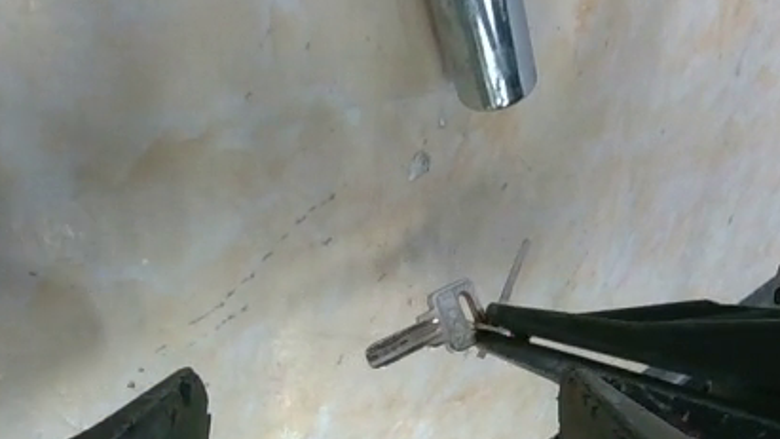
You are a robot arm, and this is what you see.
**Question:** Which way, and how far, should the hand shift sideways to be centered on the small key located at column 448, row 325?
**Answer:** right: 0.7 in

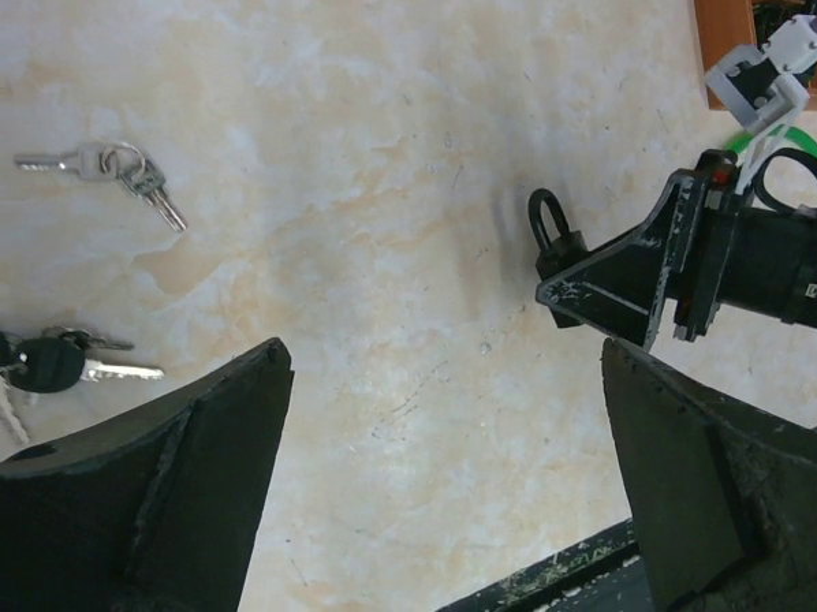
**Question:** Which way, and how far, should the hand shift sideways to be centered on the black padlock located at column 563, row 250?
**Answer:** right: 2.9 in

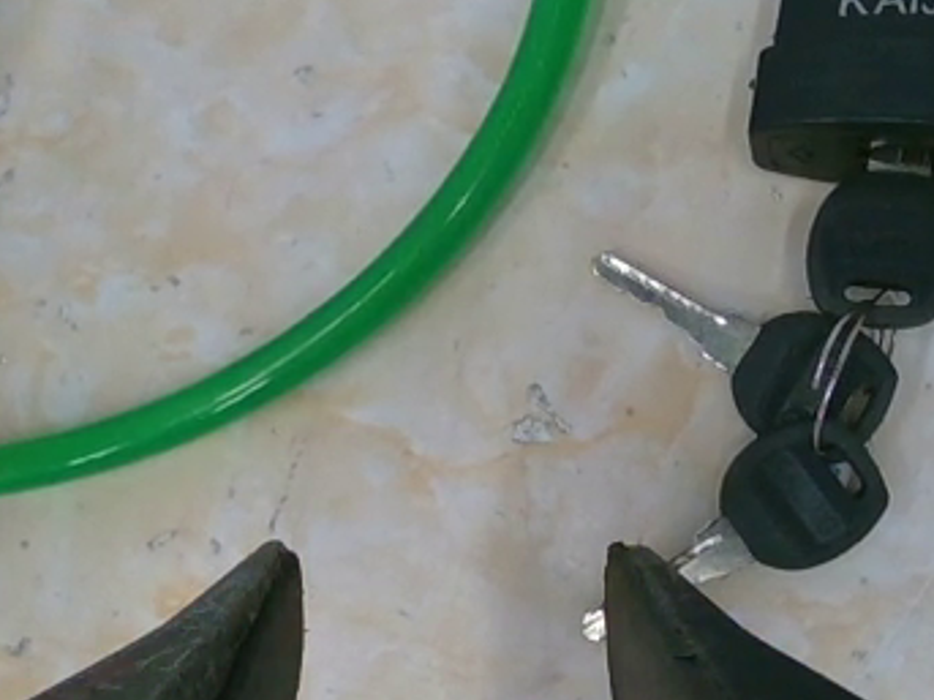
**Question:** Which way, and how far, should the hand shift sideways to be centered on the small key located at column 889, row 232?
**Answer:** right: 3.0 in

